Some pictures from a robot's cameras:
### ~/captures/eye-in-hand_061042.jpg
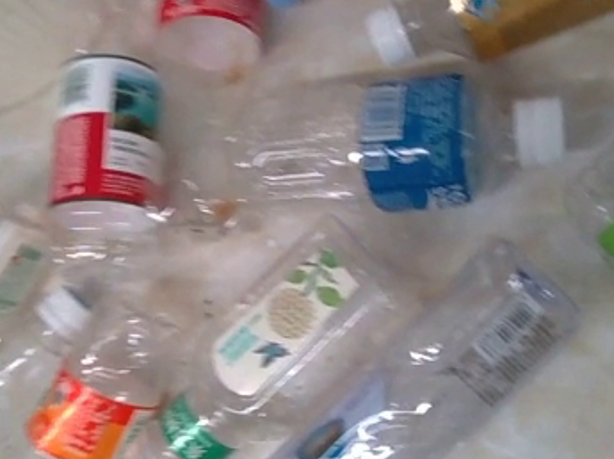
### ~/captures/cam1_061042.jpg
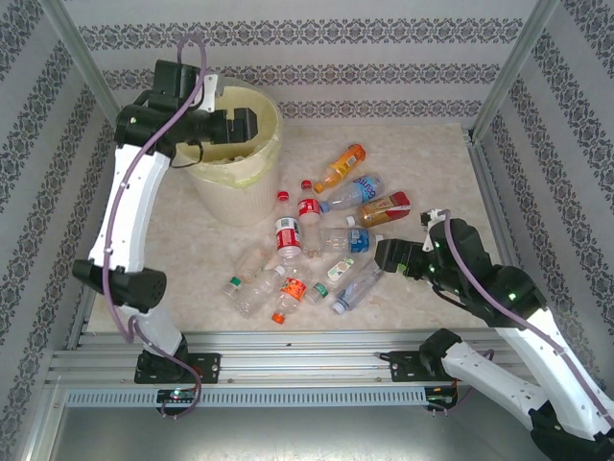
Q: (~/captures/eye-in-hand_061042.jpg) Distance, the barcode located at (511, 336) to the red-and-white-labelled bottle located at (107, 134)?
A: 24.3 centimeters
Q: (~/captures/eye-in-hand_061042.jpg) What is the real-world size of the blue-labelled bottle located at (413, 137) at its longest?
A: 16.6 centimeters
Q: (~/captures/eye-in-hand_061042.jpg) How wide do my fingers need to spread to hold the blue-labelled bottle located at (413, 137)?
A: 6.5 centimeters
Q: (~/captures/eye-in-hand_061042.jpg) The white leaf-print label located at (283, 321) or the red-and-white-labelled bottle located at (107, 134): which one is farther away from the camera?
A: the red-and-white-labelled bottle
